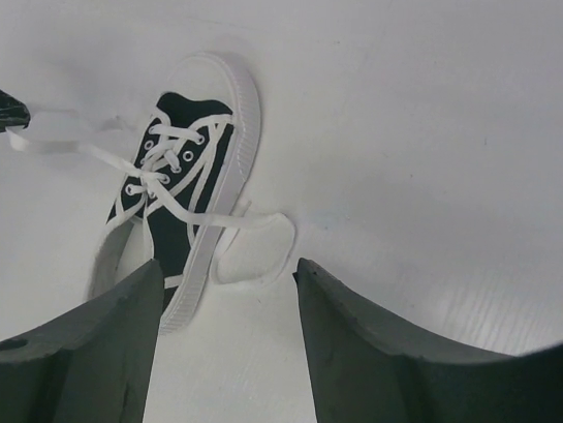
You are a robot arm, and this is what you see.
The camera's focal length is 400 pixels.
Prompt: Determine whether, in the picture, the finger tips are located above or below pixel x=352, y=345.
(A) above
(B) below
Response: A

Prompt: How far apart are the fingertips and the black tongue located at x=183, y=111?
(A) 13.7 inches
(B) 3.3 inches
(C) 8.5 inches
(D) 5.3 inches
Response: C

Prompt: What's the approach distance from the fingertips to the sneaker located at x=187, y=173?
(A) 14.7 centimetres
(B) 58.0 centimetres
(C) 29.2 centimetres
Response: A

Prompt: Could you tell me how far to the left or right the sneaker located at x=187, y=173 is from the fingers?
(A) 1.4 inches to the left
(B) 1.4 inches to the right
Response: A

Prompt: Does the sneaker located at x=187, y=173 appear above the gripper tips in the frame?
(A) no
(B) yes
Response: B

